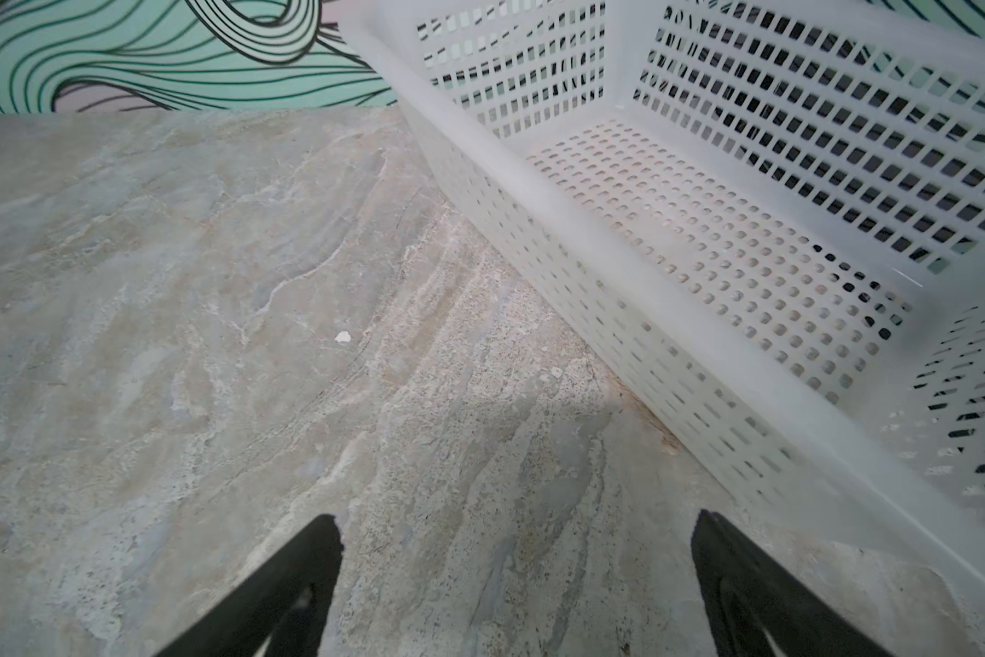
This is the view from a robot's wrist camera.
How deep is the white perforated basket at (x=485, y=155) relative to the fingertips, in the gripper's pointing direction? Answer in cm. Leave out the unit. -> 9.1
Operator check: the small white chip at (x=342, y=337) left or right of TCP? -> left
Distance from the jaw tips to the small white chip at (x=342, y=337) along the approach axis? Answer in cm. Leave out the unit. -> 12.1
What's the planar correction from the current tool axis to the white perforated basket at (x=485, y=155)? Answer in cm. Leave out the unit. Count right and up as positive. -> (-0.8, 7.9)
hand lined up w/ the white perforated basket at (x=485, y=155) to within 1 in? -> No
